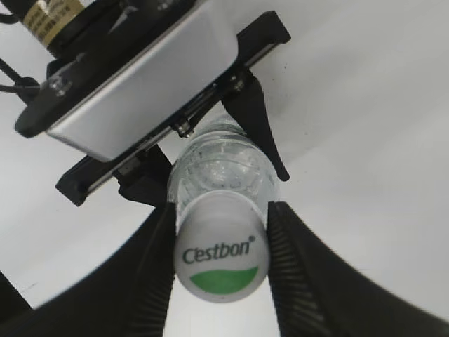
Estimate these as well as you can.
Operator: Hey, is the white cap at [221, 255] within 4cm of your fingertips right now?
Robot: yes
